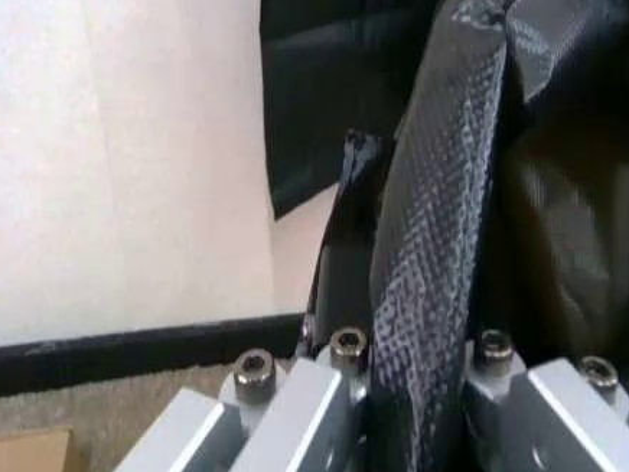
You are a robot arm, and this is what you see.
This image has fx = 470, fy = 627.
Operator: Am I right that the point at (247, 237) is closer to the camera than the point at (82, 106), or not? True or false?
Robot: false
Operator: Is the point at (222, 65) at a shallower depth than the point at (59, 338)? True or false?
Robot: true
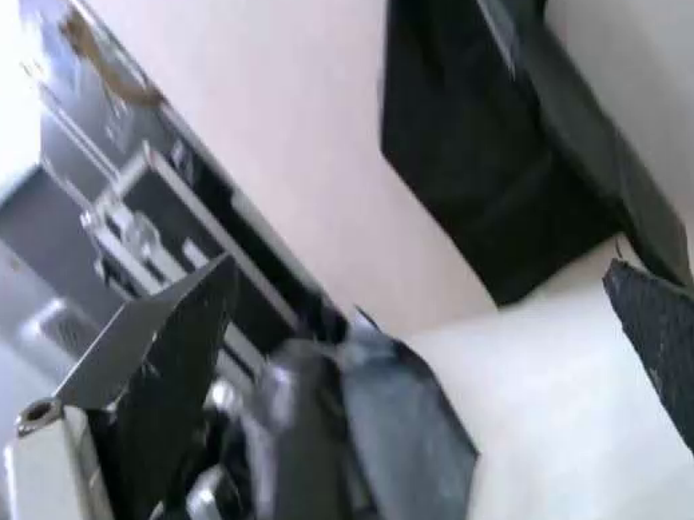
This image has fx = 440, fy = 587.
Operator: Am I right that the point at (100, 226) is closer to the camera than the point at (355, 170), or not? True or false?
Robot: false
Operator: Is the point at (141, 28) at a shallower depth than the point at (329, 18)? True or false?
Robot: false
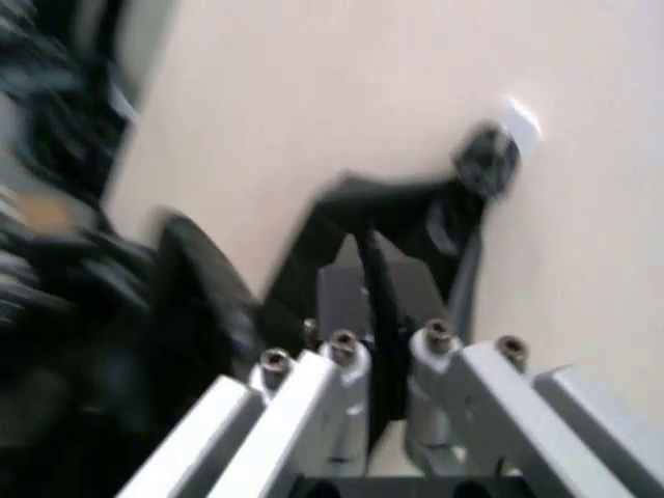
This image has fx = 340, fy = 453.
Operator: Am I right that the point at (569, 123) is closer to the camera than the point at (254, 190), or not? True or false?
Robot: true
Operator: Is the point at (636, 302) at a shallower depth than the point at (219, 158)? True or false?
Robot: true
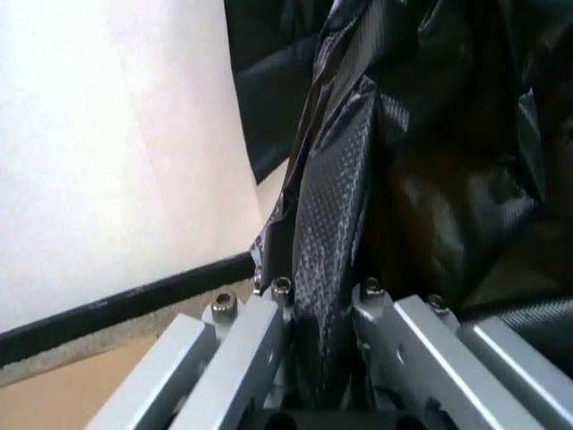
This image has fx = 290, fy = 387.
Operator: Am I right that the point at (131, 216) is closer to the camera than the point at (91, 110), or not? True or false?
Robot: false
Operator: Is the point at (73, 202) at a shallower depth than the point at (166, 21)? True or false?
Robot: false
